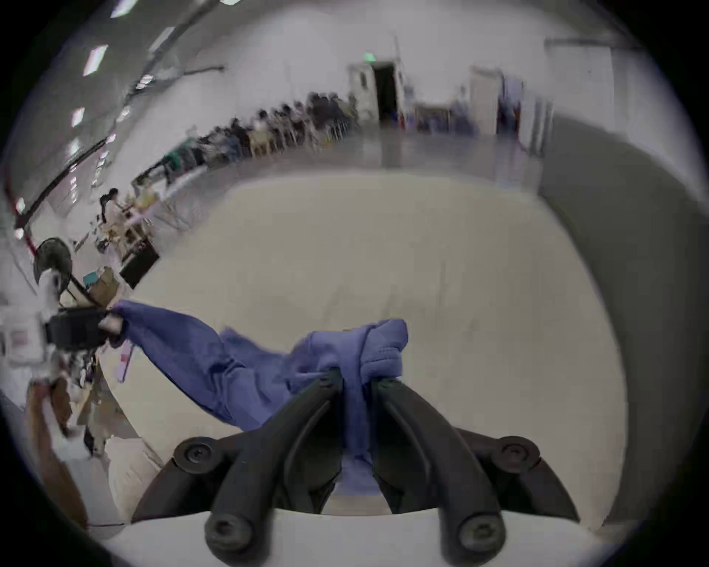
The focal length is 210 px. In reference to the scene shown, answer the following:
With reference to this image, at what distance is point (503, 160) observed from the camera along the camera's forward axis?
2.895 metres

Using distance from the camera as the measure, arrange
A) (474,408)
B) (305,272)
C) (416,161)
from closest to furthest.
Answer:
(474,408) < (305,272) < (416,161)

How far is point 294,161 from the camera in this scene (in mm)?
3357

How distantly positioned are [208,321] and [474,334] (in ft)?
2.292

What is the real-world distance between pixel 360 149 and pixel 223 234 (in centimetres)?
349.9

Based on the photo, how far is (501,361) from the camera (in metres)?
0.352

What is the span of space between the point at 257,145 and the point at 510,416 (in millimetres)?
6008

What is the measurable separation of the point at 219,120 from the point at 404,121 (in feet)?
24.138

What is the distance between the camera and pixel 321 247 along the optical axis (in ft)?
2.135

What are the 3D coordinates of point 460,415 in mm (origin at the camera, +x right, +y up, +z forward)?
(195, -241, 304)

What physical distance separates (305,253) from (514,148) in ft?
21.135

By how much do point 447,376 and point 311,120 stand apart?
16.443 ft

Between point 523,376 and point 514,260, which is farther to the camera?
point 514,260

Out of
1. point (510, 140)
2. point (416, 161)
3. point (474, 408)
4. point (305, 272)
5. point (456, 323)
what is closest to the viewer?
point (474, 408)

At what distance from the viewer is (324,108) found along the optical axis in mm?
3368

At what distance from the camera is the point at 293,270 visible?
1.972ft

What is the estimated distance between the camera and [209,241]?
32.45 inches

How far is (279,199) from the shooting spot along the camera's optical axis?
0.978m

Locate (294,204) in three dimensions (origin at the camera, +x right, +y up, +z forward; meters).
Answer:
(-0.273, 0.366, 0.898)

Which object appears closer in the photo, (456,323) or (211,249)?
(456,323)

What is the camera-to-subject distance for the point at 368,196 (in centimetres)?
84.9

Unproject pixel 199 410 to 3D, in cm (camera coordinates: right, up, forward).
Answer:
(-36.4, -29.7, 34.5)
